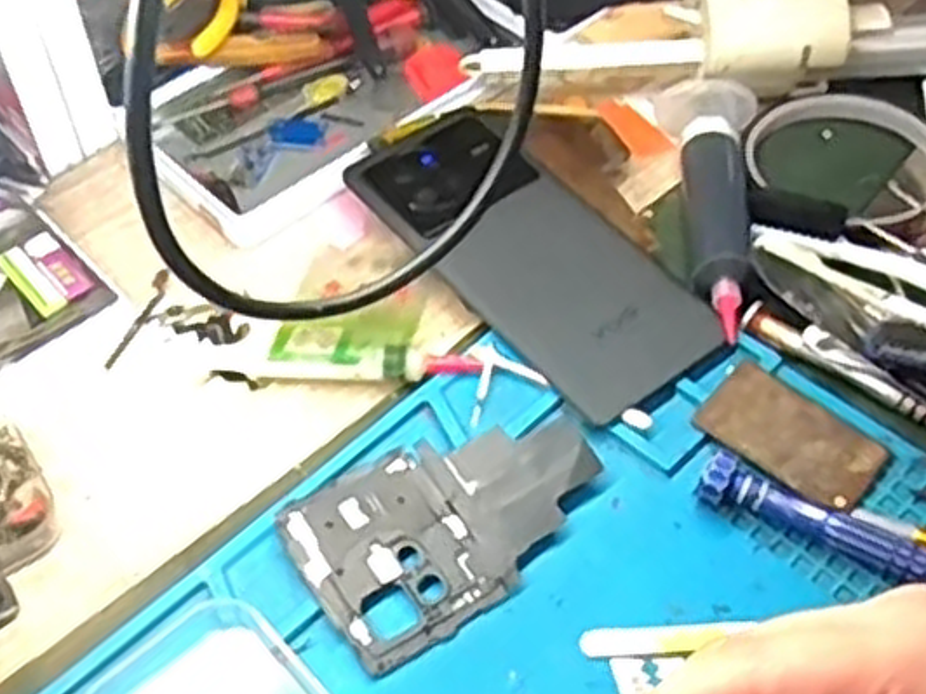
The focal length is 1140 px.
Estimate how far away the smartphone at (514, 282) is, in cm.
45.7
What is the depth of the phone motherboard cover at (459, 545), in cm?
38.6
